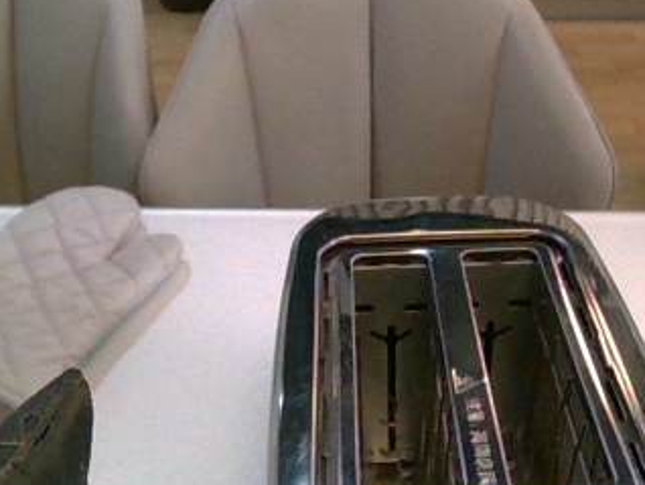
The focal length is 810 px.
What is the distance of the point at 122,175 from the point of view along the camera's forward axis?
893mm

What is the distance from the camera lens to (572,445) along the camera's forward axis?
1.108 feet

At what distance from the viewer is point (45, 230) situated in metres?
0.709

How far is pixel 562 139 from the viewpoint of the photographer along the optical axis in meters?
0.834

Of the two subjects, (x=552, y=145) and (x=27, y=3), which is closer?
(x=552, y=145)

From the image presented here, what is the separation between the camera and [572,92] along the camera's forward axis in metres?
0.844

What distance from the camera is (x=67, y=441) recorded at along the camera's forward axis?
92 mm

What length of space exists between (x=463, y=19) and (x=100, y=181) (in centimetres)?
44.7

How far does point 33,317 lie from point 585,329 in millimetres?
420

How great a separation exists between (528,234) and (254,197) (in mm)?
533

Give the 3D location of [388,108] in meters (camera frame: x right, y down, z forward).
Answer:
(0.075, -0.152, 0.911)

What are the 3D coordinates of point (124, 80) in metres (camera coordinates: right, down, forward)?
(-0.218, -0.180, 0.897)

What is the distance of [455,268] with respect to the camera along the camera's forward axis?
1.264 ft

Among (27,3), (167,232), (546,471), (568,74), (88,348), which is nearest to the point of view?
(546,471)

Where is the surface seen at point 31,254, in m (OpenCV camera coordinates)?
(-0.241, 0.010, 0.679)

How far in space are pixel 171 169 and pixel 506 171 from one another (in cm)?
36.1

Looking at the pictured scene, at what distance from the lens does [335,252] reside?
1.308ft

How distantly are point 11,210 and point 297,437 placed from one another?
1.955ft

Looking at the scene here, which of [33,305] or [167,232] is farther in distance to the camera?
[167,232]

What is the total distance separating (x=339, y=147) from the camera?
91.5 cm

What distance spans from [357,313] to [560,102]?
0.521 meters

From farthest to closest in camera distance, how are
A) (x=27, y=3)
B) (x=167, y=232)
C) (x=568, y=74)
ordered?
(x=27, y=3)
(x=568, y=74)
(x=167, y=232)

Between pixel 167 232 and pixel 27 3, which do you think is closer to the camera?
pixel 167 232
